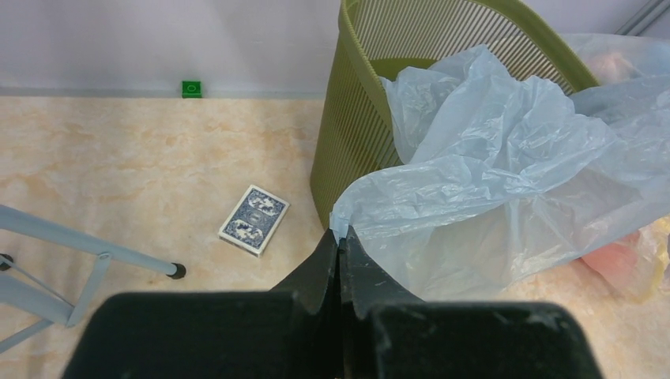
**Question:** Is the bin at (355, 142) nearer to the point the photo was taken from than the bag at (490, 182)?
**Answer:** no

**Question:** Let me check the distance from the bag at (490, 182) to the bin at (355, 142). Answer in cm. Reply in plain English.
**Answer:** The straight-line distance between the bag at (490, 182) and the bin at (355, 142) is 17.6 cm.

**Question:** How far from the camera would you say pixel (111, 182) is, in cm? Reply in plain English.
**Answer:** The camera is separated from pixel (111, 182) by 47.3 cm.

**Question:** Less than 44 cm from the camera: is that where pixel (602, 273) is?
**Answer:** no

